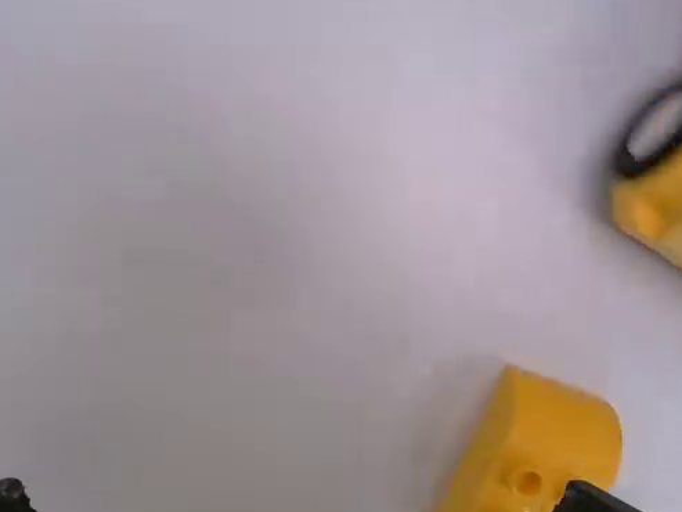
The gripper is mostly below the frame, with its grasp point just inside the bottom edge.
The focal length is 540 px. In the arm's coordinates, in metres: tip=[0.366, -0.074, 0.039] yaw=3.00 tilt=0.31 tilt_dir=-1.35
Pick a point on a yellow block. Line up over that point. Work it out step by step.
Yellow block: at (524, 476)
Spot straight below the gripper: (316, 391)
Offset right in the image ≈ 0.057 m
Offset up in the image ≈ -0.016 m
Image right, in the arm's axes = (cos(yaw), sin(yaw)) = (cos(3.00), sin(3.00)) = (-0.990, 0.141)
Image up, in the arm's axes = (-sin(yaw), cos(yaw)) = (-0.141, -0.990)
Move = offset right · image right + offset up · image up = 0.057 · (-0.990, 0.141) + (-0.016) · (-0.141, -0.990) = (-0.054, 0.024) m
Target = tip + move = (0.366, -0.074) + (-0.054, 0.024) = (0.312, -0.050) m
Distance to move = √((-0.054)² + 0.024²) = 0.059 m
Lined up before the move (within 0.02 m)? 0.059 ≥ 0.02, so no
